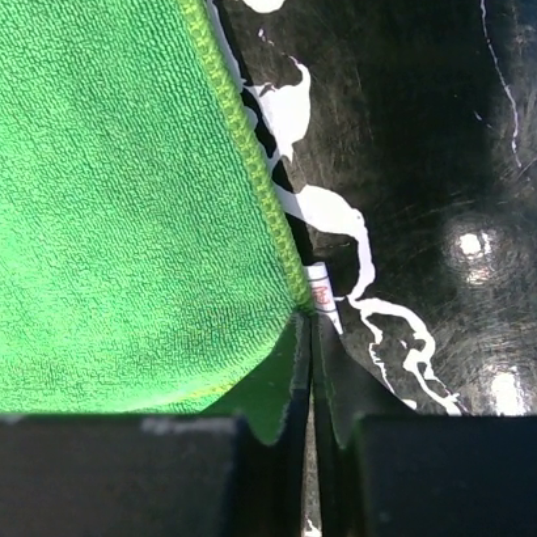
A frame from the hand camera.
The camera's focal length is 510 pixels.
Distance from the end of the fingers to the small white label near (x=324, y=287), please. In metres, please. 0.012 m.
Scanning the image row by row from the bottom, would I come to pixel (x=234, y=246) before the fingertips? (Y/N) N.
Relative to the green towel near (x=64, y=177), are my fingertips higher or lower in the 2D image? Lower.
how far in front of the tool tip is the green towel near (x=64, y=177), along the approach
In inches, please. 1.0 in.
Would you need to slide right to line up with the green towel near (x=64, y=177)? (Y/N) N.
